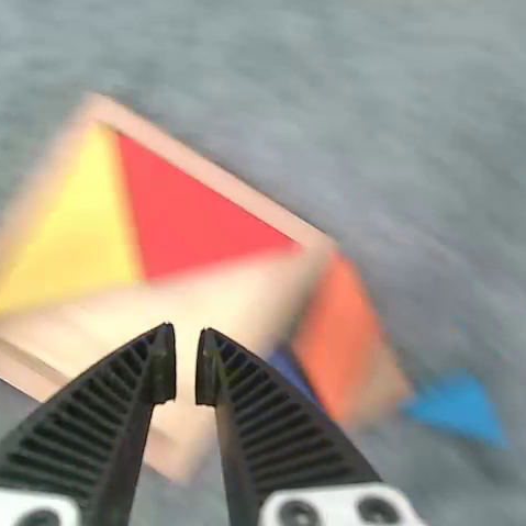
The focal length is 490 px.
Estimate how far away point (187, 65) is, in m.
0.228
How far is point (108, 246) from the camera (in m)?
0.211
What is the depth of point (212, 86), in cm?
22.7
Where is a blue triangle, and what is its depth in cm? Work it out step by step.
Location: (456, 409)
Endpoints: (452, 432), (470, 374)
Apparent size = √((470 - 452)² + (432 - 374)²) = 61 px
Real size ≈ 2.7 cm
Depth = focal length · real size / apparent size = 490 · 2.7 / 61 = 21.7 cm
